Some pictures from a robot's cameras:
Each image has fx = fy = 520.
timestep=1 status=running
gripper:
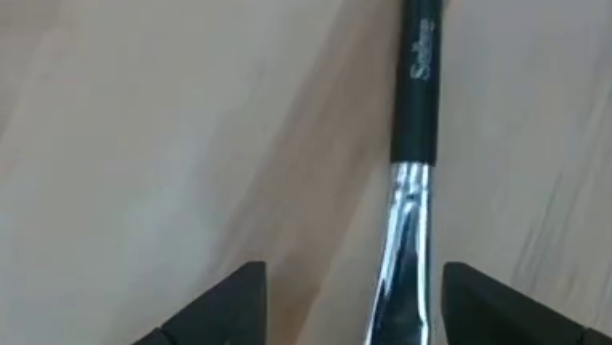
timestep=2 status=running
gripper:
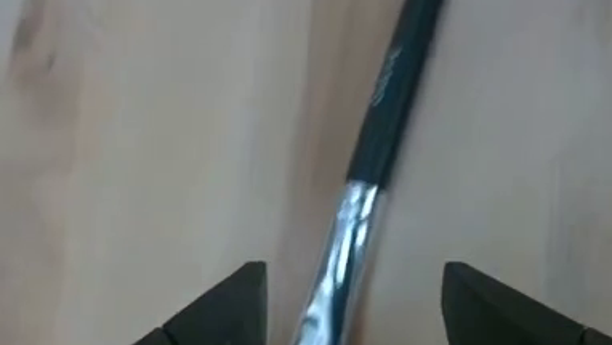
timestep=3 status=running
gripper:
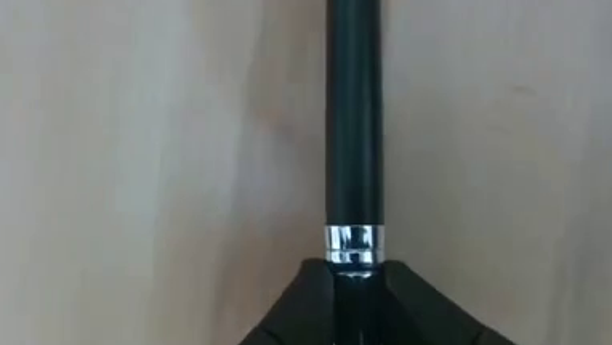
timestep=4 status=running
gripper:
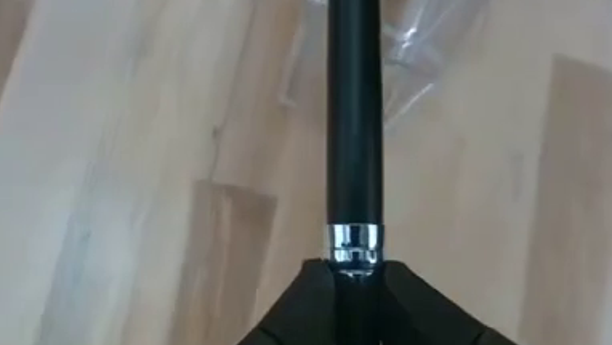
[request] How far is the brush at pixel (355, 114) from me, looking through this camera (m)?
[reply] Along the camera's viewing axis, the brush at pixel (355, 114) is 0.107 m out.
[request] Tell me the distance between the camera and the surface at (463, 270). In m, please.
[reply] The surface at (463, 270) is at a depth of 0.261 m.
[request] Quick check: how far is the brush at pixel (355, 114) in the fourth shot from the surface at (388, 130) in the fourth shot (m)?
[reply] The surface at (388, 130) in the fourth shot lies at a distance from the brush at pixel (355, 114) in the fourth shot of about 0.166 m.
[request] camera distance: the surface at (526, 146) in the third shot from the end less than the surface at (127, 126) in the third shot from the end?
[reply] Yes
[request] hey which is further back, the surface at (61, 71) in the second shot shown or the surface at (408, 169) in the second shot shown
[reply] From the camera's viewpoint, the farther of the surface at (61, 71) in the second shot shown and the surface at (408, 169) in the second shot shown is the surface at (61, 71) in the second shot shown.
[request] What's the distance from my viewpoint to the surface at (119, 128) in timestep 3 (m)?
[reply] The surface at (119, 128) in timestep 3 has a depth from the camera of 0.117 m.
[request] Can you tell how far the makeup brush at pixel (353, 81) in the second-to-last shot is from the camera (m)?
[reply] The camera sees the makeup brush at pixel (353, 81) in the second-to-last shot at a depth of 0.104 m.
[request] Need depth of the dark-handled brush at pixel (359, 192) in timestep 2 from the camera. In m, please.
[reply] Measured from the camera, the dark-handled brush at pixel (359, 192) in timestep 2 is 0.141 m away.
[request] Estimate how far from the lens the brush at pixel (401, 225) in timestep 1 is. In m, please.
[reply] The distance from the camera to the brush at pixel (401, 225) in timestep 1 is 0.132 m.
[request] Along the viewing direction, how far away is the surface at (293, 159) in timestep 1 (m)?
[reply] The surface at (293, 159) in timestep 1 appears at a camera distance of 0.139 m.
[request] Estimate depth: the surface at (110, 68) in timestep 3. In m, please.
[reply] The camera is separated from the surface at (110, 68) in timestep 3 by 0.117 m.
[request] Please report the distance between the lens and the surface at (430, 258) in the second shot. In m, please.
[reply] The surface at (430, 258) in the second shot lies at roughly 0.136 m from the camera.
